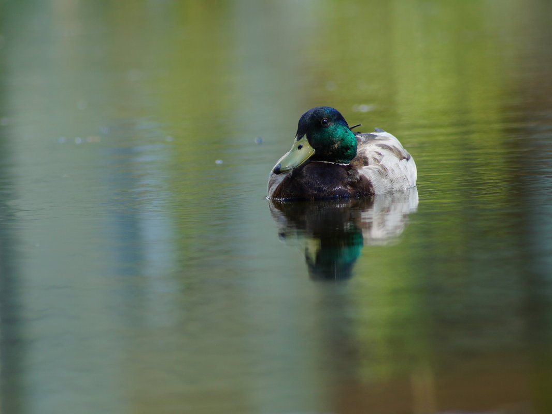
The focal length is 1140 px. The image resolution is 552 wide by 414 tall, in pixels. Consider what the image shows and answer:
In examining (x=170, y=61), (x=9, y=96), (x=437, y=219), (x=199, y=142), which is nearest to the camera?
(x=437, y=219)

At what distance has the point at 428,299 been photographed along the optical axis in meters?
6.69

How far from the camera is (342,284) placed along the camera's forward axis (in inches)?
285

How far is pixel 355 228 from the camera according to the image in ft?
29.9

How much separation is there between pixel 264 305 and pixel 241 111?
497 inches

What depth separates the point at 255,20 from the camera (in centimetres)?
4894

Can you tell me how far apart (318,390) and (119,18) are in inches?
2109

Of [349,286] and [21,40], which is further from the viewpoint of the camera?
[21,40]

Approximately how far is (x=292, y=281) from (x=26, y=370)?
2114 mm

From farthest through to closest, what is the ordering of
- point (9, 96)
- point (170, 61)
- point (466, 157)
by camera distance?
point (170, 61)
point (9, 96)
point (466, 157)

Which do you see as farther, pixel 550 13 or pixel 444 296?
pixel 550 13

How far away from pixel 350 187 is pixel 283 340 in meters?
4.65

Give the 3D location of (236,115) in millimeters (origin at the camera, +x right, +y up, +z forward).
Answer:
(-648, 1509, 18720)

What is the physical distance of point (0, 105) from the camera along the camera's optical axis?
2319cm

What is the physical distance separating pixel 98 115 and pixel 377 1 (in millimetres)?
39786

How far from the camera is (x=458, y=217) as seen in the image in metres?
9.24

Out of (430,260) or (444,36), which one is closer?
(430,260)

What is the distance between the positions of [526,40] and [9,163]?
60.0 ft

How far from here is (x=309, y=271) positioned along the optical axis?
25.1 feet

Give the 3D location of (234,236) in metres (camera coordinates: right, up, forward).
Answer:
(-0.34, -0.24, 9.13)

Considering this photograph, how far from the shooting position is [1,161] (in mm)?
15090

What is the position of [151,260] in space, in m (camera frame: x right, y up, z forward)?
(-0.92, -0.40, 8.39)

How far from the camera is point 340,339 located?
19.8ft
